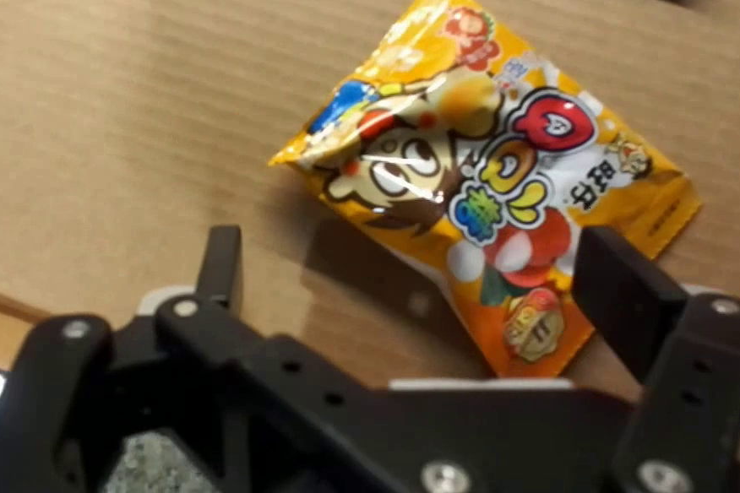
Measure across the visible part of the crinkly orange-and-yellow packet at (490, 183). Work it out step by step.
True span ≈ 7.4 cm
Edge pixels: (414, 268), (579, 85)
Span in pixels = √((579 - 414)² + (268 - 85)²) = 246 px
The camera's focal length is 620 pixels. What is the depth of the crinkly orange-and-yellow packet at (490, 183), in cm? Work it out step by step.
Depth = focal length · true span / span in pixels = 620 · 7.4 / 246 = 18.7 cm
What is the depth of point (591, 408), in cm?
9.2
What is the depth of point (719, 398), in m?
0.085
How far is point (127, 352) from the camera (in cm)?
11.1
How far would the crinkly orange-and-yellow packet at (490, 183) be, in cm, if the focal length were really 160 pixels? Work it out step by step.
Depth = focal length · true span / span in pixels = 160 · 7.4 / 246 = 4.8 cm
